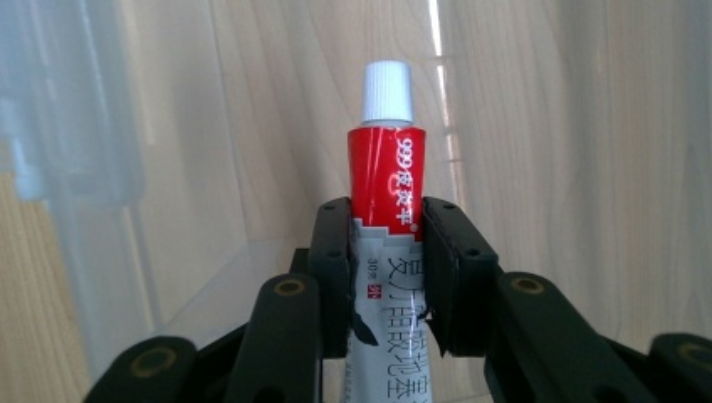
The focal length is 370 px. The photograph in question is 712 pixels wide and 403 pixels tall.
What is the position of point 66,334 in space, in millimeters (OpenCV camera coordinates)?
(-124, 57, 155)

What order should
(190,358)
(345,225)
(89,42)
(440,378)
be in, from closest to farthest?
(190,358), (345,225), (89,42), (440,378)

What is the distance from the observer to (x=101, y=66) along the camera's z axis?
0.15 meters

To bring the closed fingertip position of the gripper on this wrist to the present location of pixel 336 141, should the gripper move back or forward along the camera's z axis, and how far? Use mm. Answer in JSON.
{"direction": "forward", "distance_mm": 47}

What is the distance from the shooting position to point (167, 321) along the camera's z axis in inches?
6.28

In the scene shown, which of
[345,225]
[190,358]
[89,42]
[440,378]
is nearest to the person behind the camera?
[190,358]

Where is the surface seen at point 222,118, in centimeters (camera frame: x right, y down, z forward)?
(-5.6, -3.5, 15.4)

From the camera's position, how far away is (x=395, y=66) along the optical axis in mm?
94

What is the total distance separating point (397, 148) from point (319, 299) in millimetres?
42

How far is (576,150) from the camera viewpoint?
0.17 metres

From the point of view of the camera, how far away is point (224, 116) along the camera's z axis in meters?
0.15

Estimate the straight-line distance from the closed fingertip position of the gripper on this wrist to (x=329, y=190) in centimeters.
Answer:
5.4

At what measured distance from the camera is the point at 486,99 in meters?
0.16

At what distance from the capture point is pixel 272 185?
0.16m

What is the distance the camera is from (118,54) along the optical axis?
147mm

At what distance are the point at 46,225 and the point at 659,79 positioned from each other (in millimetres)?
281

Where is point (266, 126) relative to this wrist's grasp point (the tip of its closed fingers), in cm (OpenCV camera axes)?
(-4.7, -3.8, 4.3)

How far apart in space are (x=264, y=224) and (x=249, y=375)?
114mm

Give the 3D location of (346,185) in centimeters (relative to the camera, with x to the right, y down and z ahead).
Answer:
(-0.4, -0.7, 16.2)

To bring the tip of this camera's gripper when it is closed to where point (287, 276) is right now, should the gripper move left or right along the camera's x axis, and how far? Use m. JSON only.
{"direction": "left", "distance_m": 0.022}

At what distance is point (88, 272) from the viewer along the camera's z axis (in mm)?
154

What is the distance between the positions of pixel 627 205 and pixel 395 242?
0.494 feet

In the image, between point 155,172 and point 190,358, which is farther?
point 155,172

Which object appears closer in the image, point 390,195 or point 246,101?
point 390,195

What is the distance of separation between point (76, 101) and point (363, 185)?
0.435 ft

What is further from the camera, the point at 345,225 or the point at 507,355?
the point at 345,225

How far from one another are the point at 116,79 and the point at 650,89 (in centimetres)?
23.8
